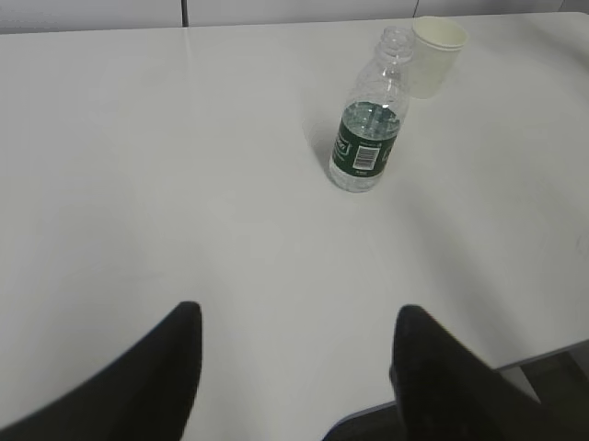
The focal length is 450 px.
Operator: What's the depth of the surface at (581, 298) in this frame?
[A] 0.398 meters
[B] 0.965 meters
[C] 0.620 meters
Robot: [A]
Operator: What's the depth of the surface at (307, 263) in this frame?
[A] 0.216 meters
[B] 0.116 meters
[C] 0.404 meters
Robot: [C]
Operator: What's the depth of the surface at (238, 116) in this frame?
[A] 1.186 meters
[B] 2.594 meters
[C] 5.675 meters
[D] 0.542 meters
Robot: [D]
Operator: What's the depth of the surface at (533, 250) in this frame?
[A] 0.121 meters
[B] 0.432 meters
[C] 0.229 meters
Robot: [B]
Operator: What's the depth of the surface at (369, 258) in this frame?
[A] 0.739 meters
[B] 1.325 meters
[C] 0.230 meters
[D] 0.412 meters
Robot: [D]
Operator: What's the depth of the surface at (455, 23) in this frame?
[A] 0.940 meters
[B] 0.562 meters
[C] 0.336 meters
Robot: [B]
